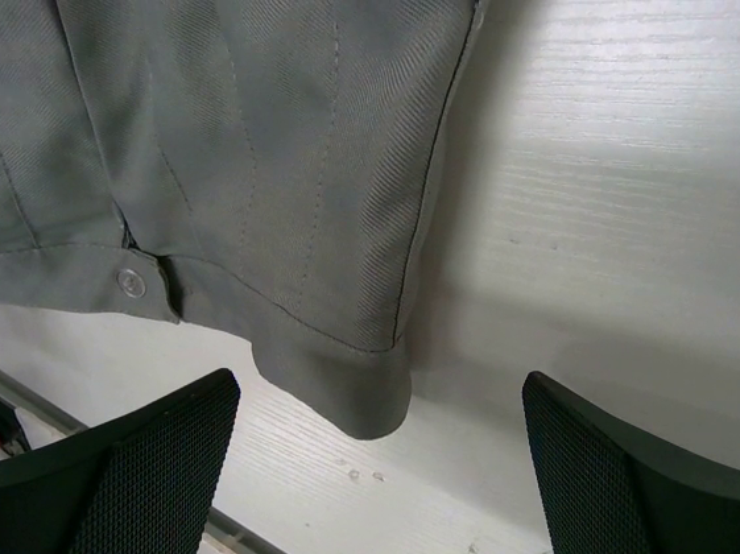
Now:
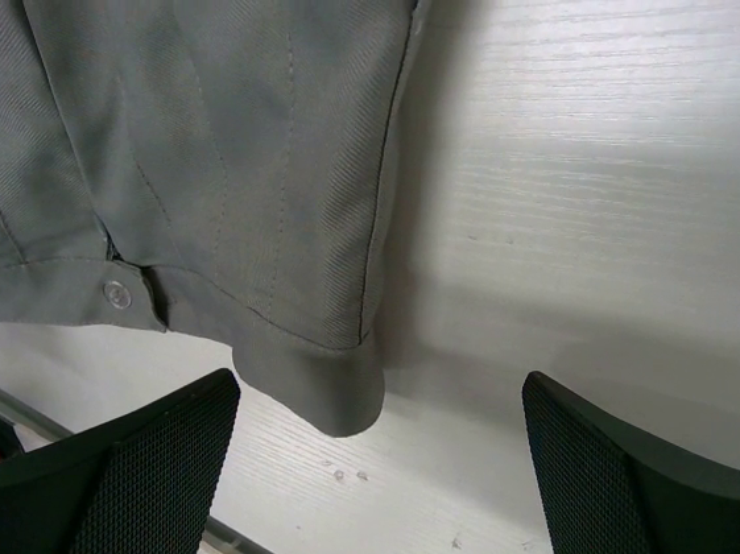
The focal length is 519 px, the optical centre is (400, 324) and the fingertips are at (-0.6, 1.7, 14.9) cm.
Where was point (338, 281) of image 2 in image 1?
[376, 282]
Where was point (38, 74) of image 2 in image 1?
[62, 54]
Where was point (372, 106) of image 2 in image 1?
[426, 101]
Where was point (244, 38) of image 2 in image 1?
[287, 25]
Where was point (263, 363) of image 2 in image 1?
[286, 360]
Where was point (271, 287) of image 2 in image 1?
[301, 284]
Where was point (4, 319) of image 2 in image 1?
[13, 303]
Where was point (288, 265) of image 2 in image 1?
[321, 263]
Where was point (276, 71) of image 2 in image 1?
[319, 61]
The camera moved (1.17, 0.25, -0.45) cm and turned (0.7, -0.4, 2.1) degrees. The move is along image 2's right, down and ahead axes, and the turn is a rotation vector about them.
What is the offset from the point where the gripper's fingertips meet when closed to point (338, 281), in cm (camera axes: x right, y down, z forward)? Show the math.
Match in image 1: (376, 282)
Lens distortion: small
Corrected for the turn = (376, 282) rotated by (-0.7, 0.4, -2.1) degrees = (378, 289)
Shift in x = 378 - 338 = 40 px
Pixels from centre = 378 - 400 = -22 px
Depth = (focal length · move right - pixels from centre · move ahead) / shift = (519 · 1.17 - (-22) · (-0.45)) / 40 = (607.23 - 9.9) / 40 = 597.33 / 40 = 14.9 cm
Right of the camera = (x - centre x) · depth / focal length = (338 - 400) · 14.9 / 519 = -1.8 cm
Down from the camera = (y - centre y) · depth / focal length = (281 - 324) · 14.9 / 519 = -1.2 cm
From the fingertips = (right, down, depth) - fingertips = (-1.8, -1.2, 14.9) - (-0.6, 1.7, 14.9) = (-1.2, -2.9, 0.0) cm
If I closed now, would that point be between the fingertips? no
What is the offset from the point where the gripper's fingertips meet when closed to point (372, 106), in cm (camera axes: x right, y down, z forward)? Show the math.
Match in image 1: (426, 101)
Lens distortion: small
Corrected for the turn = (426, 101) rotated by (-0.7, 0.4, -2.1) degrees = (421, 108)
Shift in x = 421 - 372 = 49 px
Pixels from centre = 421 - 400 = 21 px
Depth = (focal length · move right - pixels from centre · move ahead) / shift = (519 · 1.17 - 21 · (-0.45)) / 49 = (607.23 - (-9.45)) / 49 = 616.68 / 49 = 12.6 cm
Right of the camera = (x - centre x) · depth / focal length = (372 - 400) · 12.6 / 519 = -0.7 cm
Down from the camera = (y - centre y) · depth / focal length = (106 - 324) · 12.6 / 519 = -5.3 cm
From the fingertips = (right, down, depth) - fingertips = (-0.7, -5.3, 12.6) - (-0.6, 1.7, 14.9) = (-0.1, -7.0, -2.3) cm
If I closed now, would that point be between the fingertips? no
